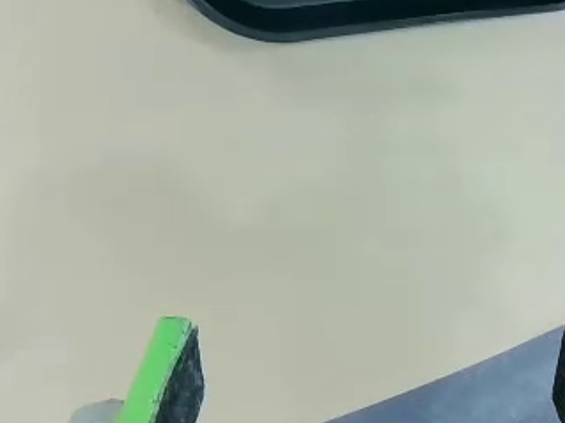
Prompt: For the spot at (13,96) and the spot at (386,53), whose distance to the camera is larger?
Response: The spot at (386,53)

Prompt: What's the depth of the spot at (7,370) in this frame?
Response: 299 millimetres

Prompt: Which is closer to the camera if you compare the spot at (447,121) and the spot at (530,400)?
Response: The spot at (447,121)

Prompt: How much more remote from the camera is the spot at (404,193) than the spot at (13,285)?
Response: 56 millimetres

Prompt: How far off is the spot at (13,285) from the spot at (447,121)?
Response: 237 millimetres

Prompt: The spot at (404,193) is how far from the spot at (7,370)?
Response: 229 millimetres

